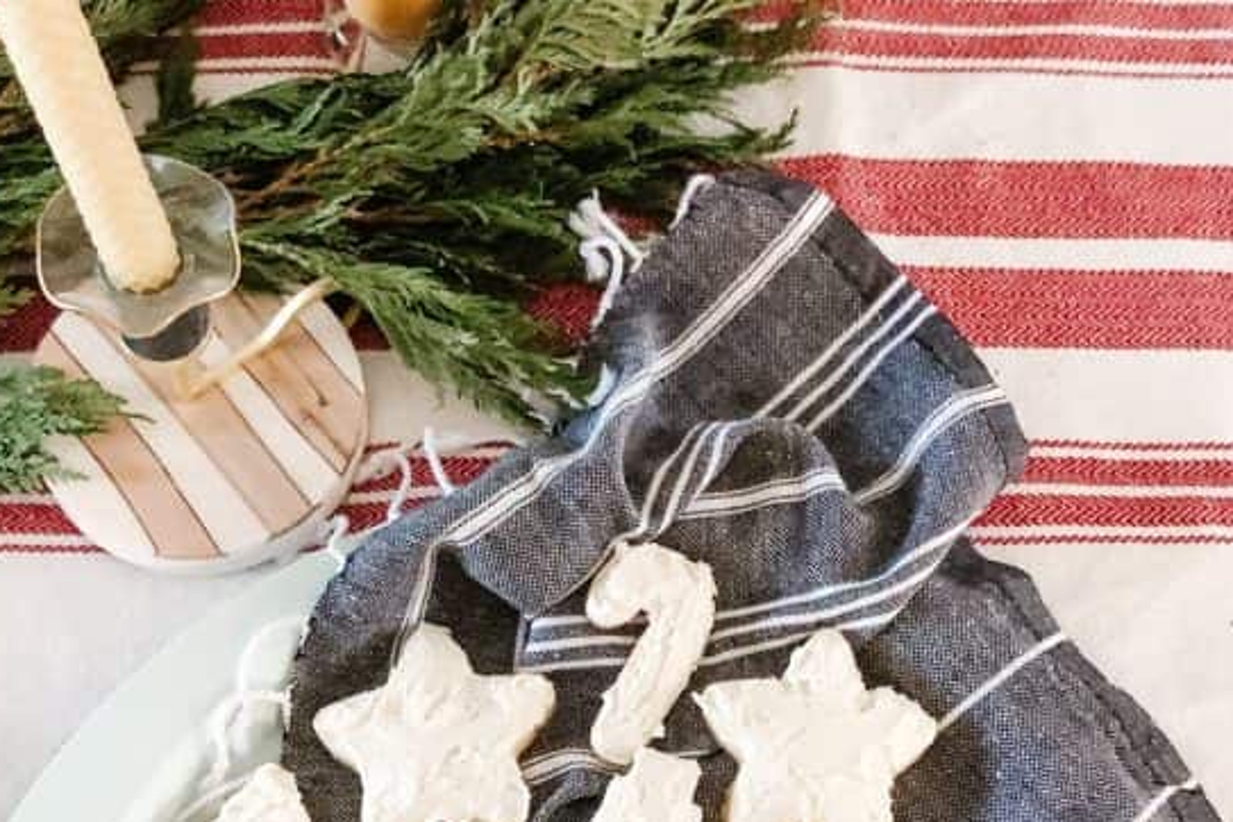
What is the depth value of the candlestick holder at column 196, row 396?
Roughly 90.5 centimetres.
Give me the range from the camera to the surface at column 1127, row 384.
Roughly 95.2 centimetres.
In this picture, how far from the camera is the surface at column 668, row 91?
Roughly 93.7 centimetres.
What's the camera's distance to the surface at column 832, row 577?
Roughly 88.2 centimetres.
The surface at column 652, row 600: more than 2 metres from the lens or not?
Nope.
